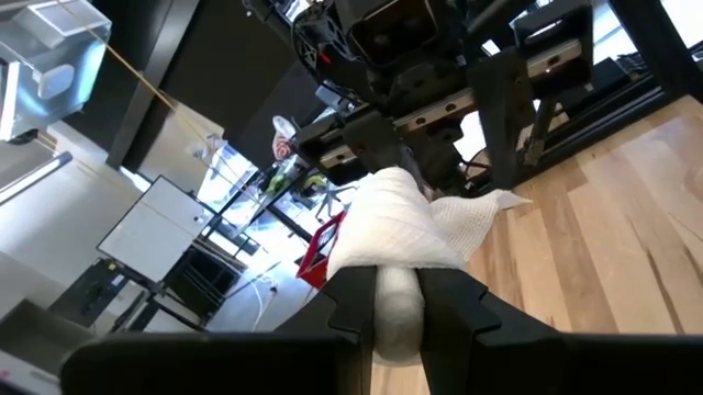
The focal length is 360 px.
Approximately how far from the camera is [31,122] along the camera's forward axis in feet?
10.562

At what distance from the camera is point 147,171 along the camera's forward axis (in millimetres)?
4455

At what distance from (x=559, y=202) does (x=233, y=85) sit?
3.576m

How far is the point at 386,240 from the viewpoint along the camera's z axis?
9.6 centimetres

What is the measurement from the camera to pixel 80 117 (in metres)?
4.081

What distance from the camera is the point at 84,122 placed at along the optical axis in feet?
13.457

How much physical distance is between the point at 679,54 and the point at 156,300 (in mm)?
3674

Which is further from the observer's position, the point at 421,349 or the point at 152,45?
the point at 152,45

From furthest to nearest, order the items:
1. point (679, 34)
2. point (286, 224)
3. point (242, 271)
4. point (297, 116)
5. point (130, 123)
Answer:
1. point (242, 271)
2. point (130, 123)
3. point (297, 116)
4. point (286, 224)
5. point (679, 34)

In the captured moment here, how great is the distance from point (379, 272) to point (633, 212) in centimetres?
48.3

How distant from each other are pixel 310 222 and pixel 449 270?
375.3 cm

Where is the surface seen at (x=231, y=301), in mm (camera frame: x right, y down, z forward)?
(-1628, 1323, 4663)

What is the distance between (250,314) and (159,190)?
1983 millimetres

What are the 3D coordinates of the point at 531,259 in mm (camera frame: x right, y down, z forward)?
(253, 84, 508)

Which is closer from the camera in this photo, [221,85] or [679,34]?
[679,34]

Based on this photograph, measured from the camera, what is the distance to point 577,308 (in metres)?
0.410

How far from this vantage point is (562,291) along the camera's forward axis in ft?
1.440

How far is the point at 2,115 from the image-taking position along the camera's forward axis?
2.845 m

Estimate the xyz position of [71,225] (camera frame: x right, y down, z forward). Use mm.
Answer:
(-3250, 283, 4035)

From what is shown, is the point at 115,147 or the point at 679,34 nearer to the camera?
the point at 679,34

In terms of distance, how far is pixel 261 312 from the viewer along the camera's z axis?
11.417ft

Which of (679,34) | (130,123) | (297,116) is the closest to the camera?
(679,34)

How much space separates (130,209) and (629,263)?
4843 millimetres
